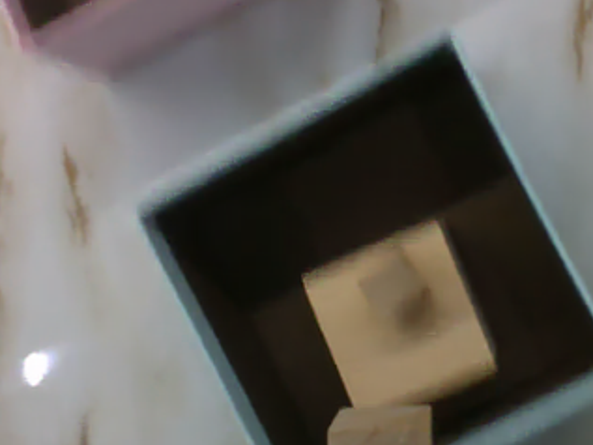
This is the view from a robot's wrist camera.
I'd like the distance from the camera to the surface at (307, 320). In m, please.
0.399
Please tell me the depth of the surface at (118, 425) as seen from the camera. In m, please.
0.422
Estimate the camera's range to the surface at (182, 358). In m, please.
0.415
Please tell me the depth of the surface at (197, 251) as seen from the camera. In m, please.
0.387
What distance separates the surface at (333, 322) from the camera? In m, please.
0.338
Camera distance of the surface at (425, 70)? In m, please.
0.345
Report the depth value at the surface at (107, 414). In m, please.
0.423
